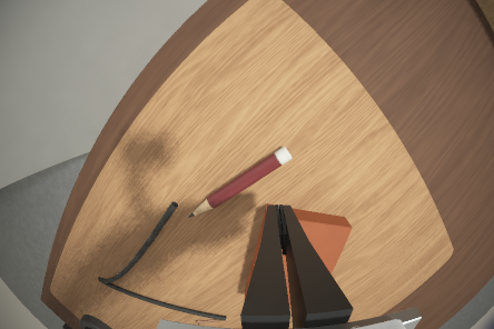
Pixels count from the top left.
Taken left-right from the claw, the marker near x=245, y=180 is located 2.5 centimetres left.
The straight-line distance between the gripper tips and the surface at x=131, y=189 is 15.1 centimetres.
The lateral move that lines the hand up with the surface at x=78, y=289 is 32.0 centimetres left.
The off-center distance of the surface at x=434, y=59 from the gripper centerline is 16.8 centimetres right.
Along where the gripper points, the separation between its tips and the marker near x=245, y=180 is 3.8 centimetres.
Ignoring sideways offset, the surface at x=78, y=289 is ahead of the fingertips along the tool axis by 4.4 centimetres.
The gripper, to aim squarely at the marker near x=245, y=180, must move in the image up.
